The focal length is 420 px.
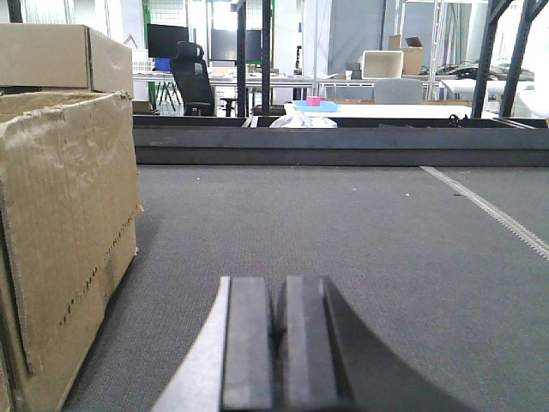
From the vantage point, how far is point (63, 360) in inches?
11.78

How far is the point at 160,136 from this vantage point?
36.38 inches

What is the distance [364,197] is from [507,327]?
0.366 meters

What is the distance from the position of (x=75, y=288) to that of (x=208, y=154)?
2.099 feet

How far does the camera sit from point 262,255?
524mm

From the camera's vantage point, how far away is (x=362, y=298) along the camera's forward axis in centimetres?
43.5

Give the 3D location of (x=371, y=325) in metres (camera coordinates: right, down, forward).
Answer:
(0.091, 0.125, 0.398)

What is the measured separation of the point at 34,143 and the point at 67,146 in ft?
0.166

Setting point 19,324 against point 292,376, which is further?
point 19,324

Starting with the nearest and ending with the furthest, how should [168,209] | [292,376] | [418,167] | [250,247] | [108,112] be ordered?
[292,376]
[108,112]
[250,247]
[168,209]
[418,167]

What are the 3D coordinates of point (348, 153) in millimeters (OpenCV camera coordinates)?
(165, -85, 940)

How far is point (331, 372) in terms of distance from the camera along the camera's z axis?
7.9 cm

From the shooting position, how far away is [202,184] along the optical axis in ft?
2.623

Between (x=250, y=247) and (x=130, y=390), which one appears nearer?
(x=130, y=390)

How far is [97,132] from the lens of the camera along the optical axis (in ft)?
1.236

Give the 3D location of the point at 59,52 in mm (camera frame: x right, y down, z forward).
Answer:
(-458, -297, 915)

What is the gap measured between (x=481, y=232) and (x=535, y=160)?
1.528 ft

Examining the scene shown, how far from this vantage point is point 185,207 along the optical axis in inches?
26.97

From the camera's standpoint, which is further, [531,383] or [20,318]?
[531,383]

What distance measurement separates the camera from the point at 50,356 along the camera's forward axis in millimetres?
277

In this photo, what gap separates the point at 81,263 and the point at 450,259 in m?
0.408

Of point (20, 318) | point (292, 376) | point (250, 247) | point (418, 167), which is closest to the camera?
point (292, 376)

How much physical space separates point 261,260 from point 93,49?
700 mm
